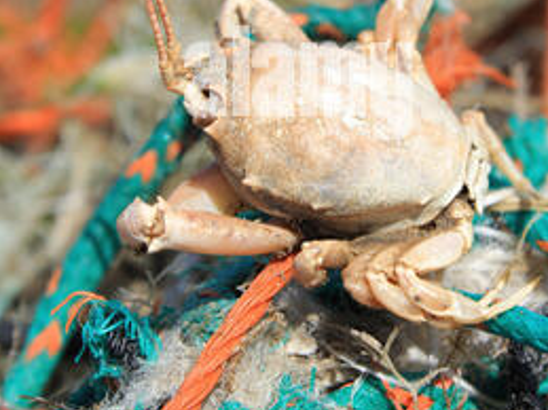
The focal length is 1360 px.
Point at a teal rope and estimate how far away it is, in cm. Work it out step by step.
Position in the image: (94, 254)
Edges: (7, 402), (183, 106)
Size in the image = √((183 − 7)² + (402 − 106)²) = 344 px
True size ≈ 4.8 cm
Distance from the camera = focal length × true size / size in the image = 1360 × 4.8 / 344 = 19.0 cm
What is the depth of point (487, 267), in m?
0.172
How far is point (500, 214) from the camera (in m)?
0.177
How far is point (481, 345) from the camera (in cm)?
16.8
